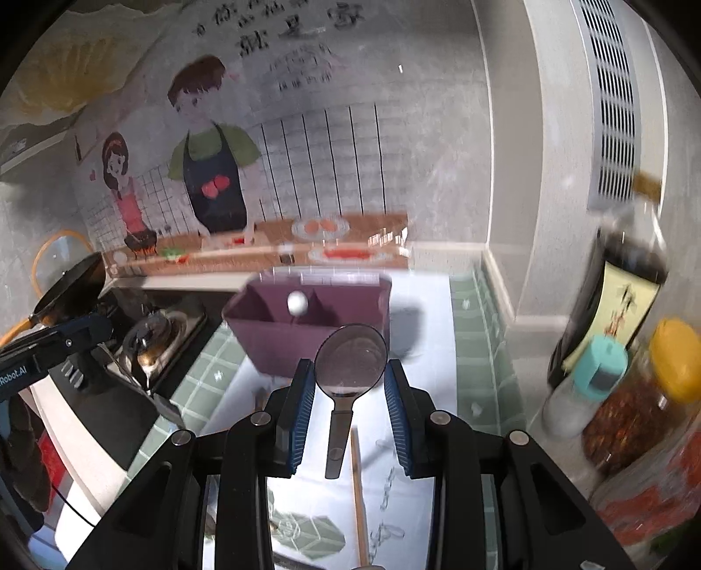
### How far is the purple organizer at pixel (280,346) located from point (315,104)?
About 381 mm apart.

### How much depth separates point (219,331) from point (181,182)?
Roughly 69 mm farther from the camera.

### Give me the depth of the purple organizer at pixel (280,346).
292 mm or so.

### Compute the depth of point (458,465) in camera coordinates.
About 55 mm.

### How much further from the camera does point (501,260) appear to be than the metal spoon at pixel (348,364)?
239 mm behind.

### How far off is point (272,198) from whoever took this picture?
Depth: 488 mm.

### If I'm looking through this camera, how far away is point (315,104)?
Looks like 360 mm.

